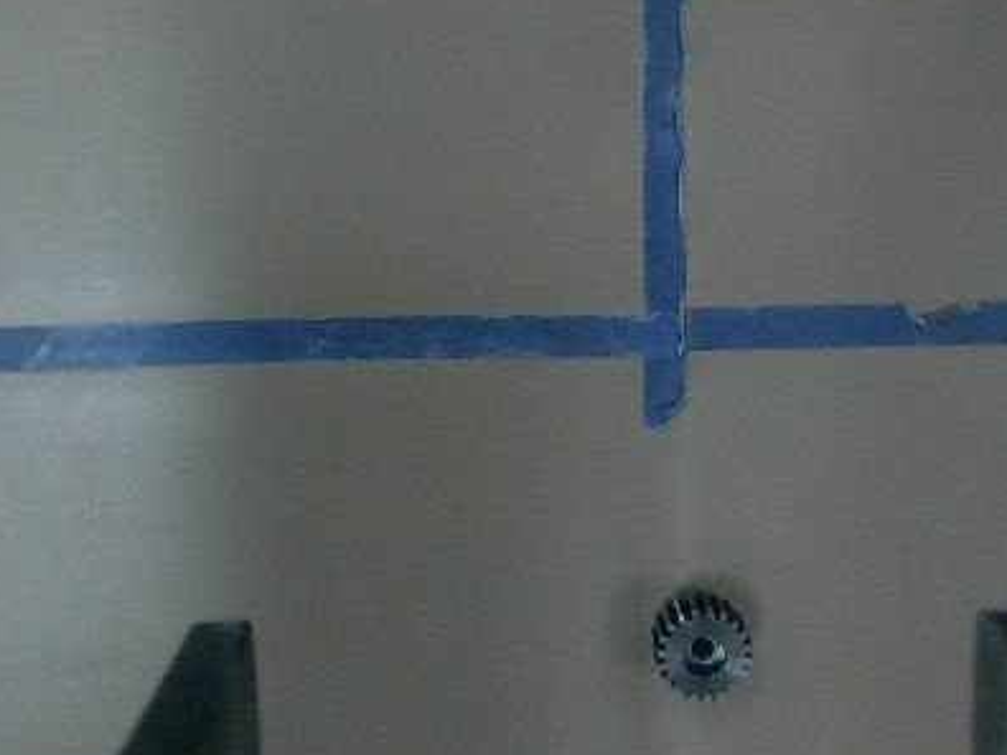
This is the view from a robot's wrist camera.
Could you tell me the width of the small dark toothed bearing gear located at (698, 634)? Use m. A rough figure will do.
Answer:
Looks like 0.02 m.
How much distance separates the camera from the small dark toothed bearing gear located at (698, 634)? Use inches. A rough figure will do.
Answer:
It's about 10 in away.
